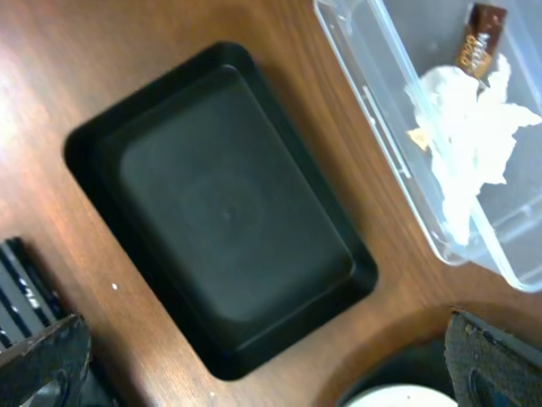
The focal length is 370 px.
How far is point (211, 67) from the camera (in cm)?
35.1
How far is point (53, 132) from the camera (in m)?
0.341
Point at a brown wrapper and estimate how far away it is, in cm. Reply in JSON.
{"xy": [487, 18], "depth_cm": 35.8}
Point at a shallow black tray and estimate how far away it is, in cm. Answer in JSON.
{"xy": [193, 169], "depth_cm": 35.8}
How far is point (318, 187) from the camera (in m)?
0.367
